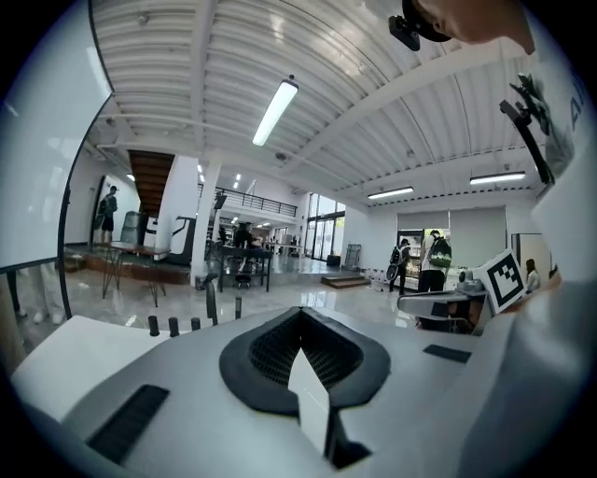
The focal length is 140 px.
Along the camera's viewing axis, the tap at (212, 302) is 43.0 centimeters out.
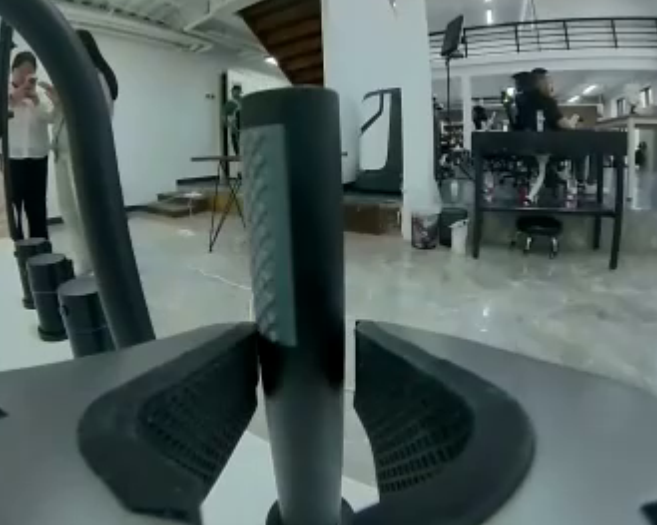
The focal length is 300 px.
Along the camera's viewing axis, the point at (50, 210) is 284.0 centimeters out.
